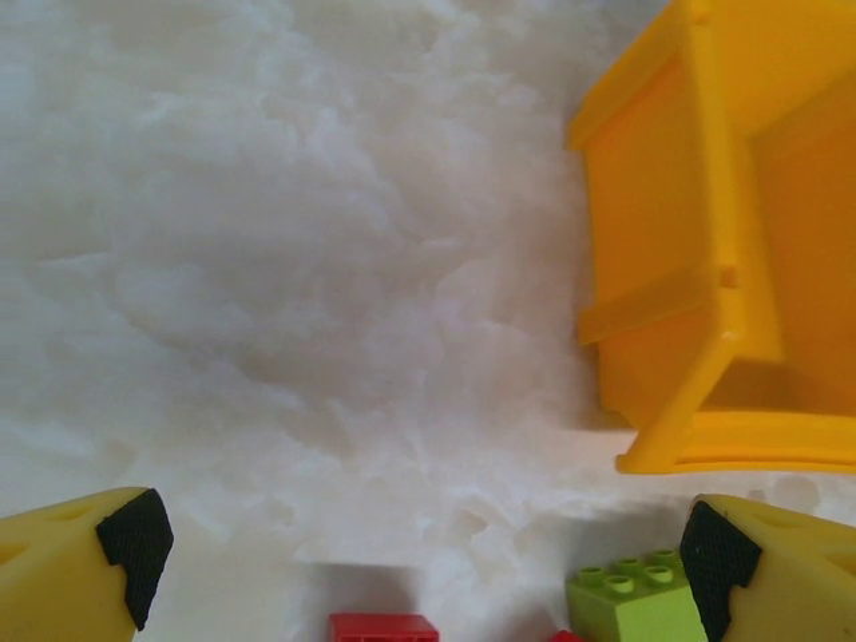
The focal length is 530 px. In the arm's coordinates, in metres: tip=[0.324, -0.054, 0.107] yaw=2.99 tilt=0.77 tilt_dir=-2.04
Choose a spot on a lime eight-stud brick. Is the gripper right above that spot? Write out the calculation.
Lime eight-stud brick: at (634, 601)
Where the gripper would land: (341, 494)
Error right in the image ≈ 0.091 m
Error up in the image ≈ -0.033 m
Image right, in the arm's axes = (cos(yaw), sin(yaw)) = (cos(2.99), sin(2.99)) = (-0.989, 0.151)
Image up, in the arm's axes = (-sin(yaw), cos(yaw)) = (-0.151, -0.989)
Move = error right × image right + error up × image up = 0.091 × (-0.989, 0.151) + (-0.033) × (-0.151, -0.989) = (-0.085, 0.046) m
New position = tip + move = (0.324, -0.054) + (-0.085, 0.046) = (0.239, -0.008) m
Distance to move = √((-0.085)² + 0.046²) = 0.097 m
Lined up (within 0.02 m)? 0.097 ≥ 0.02, so no
